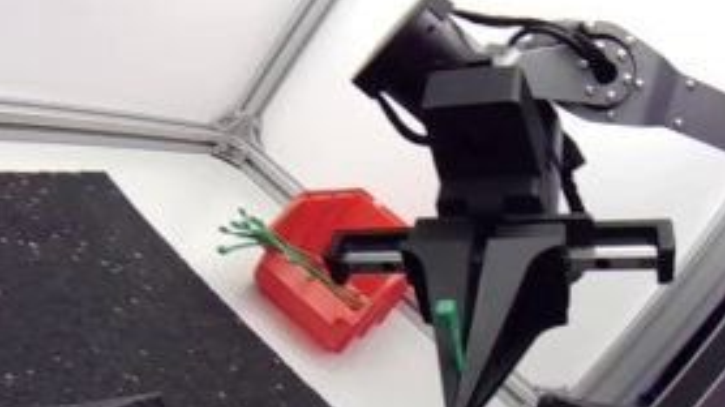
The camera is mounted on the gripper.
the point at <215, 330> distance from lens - 52.9 centimeters
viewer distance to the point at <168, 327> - 48.9 centimeters
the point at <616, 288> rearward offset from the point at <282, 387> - 28.6 centimeters
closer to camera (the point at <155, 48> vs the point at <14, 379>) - The point at <14, 379>
